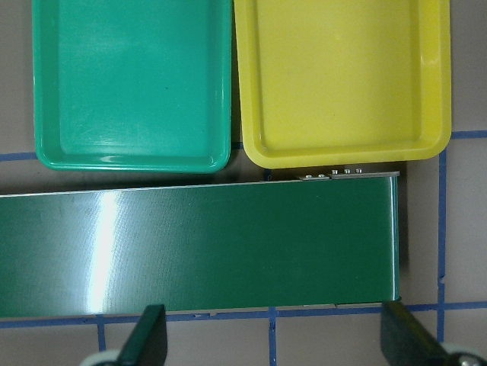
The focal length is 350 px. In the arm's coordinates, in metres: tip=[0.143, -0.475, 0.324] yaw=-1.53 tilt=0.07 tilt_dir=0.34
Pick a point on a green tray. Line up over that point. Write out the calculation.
Green tray: at (132, 74)
Going straight down, the gripper lands at: (260, 226)
Gap right in the picture ≈ -0.167 m
Gap up in the picture ≈ 0.197 m
Picture right, in the arm's axes = (cos(yaw), sin(yaw)) = (cos(-1.53), sin(-1.53)) = (0.041, -0.999)
Picture up, in the arm's axes = (-sin(yaw), cos(yaw)) = (0.999, 0.041)
Move = gap right × picture right + gap up × picture up = -0.167 × (0.041, -0.999) + 0.197 × (0.999, 0.041) = (0.190, 0.175) m
New position = tip + move = (0.143, -0.475) + (0.190, 0.175) = (0.333, -0.300) m
Length of the move = √(0.190² + 0.175²) = 0.258 m
Lined up to begin with (within 0.02 m)? 0.258 ≥ 0.02, so no
